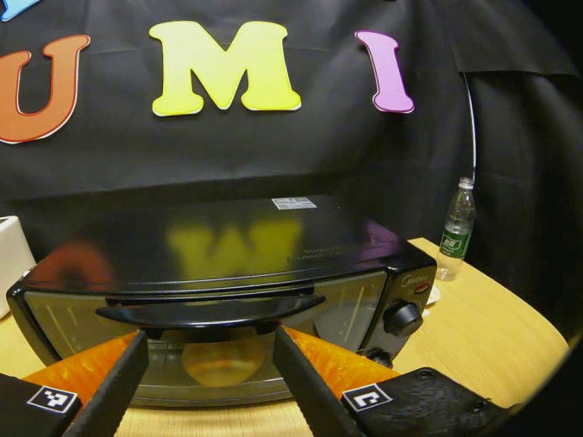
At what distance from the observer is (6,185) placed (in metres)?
0.351

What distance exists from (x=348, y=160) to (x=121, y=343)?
617 millimetres

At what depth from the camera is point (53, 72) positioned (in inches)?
13.56

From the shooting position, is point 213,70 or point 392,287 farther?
point 213,70

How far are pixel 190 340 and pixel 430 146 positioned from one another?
0.823 m

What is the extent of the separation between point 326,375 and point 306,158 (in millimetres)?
544

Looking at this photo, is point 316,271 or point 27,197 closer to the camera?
point 316,271

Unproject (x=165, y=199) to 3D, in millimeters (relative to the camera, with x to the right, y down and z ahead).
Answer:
(-246, -43, 497)

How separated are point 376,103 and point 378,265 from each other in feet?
1.979

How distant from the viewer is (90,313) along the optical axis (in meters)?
0.127

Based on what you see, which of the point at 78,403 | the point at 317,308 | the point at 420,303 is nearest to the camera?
the point at 78,403

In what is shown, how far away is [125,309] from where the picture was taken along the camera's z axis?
126mm

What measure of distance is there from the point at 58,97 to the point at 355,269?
2.091 feet

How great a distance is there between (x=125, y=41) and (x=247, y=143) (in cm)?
38.9

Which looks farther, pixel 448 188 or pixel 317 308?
pixel 448 188

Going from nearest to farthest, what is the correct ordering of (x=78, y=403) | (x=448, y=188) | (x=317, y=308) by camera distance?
(x=78, y=403) < (x=317, y=308) < (x=448, y=188)

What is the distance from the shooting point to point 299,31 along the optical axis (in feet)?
1.766

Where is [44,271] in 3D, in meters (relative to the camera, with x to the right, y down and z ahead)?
(-0.173, 0.047, 0.135)

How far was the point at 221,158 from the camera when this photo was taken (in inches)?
20.64

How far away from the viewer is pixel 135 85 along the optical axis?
1.414 ft

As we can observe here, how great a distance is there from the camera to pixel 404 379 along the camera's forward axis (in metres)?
0.078

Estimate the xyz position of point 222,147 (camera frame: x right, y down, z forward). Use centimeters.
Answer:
(-13.2, -16.2, 52.2)

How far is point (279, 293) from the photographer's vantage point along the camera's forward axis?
0.152 m
